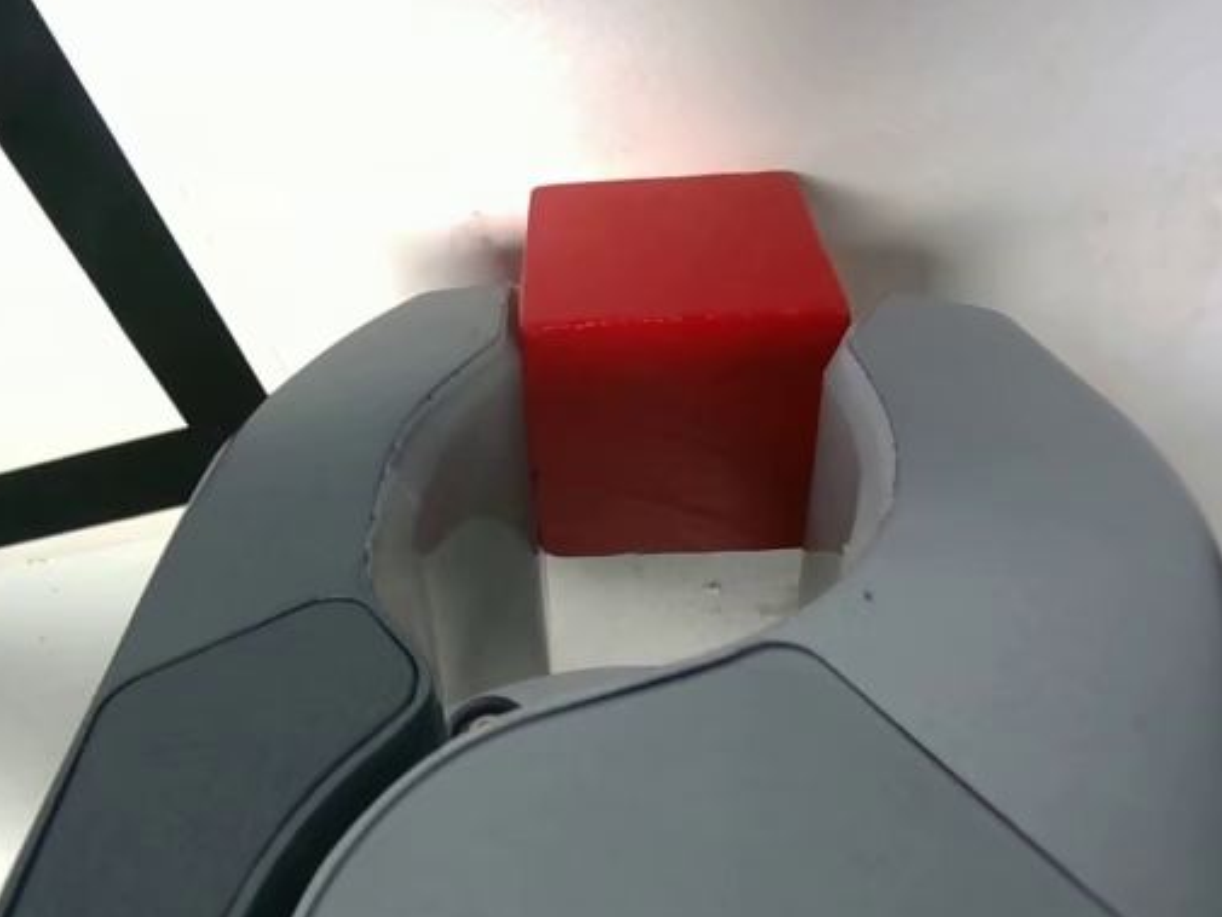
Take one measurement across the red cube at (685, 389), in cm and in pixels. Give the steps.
Actual size ≈ 5.3 cm
Endpoints: (678, 179), (692, 549)
Apparent size = √((692 - 678)² + (549 - 179)²) = 370 px
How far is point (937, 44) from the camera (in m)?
0.130
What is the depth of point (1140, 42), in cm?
12.8
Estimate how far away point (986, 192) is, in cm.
14.2
